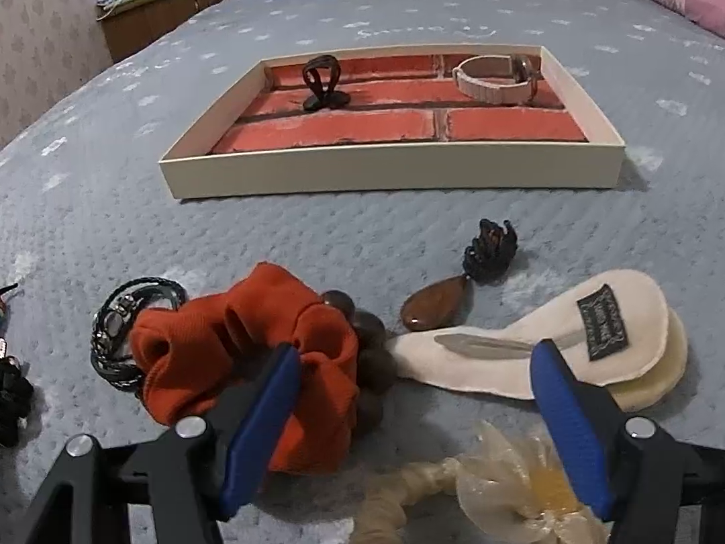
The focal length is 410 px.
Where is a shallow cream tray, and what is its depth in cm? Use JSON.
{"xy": [393, 178], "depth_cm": 26.4}
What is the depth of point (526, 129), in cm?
32.5
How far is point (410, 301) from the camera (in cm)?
19.3
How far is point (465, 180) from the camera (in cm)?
26.2
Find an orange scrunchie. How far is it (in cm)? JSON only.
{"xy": [250, 340], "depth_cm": 13.6}
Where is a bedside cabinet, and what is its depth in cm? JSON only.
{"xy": [158, 10], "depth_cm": 139.5}
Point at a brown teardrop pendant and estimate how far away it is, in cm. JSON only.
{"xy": [436, 305], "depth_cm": 18.9}
